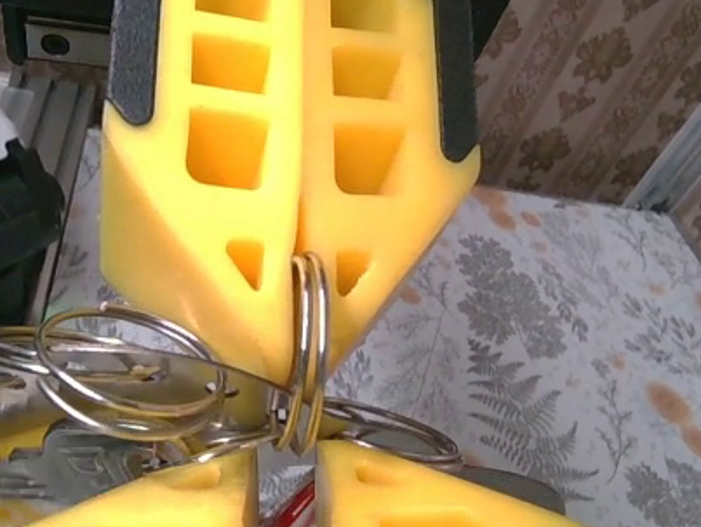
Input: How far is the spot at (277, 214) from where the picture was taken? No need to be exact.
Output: 0.08m
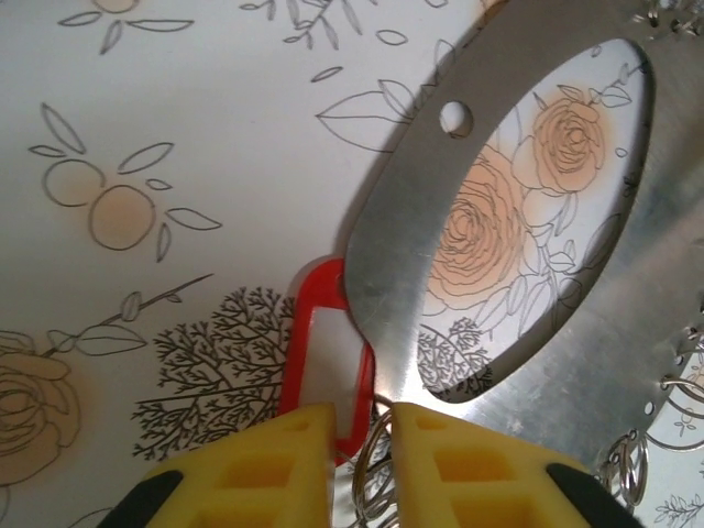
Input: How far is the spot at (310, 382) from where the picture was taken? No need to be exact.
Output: 0.10m
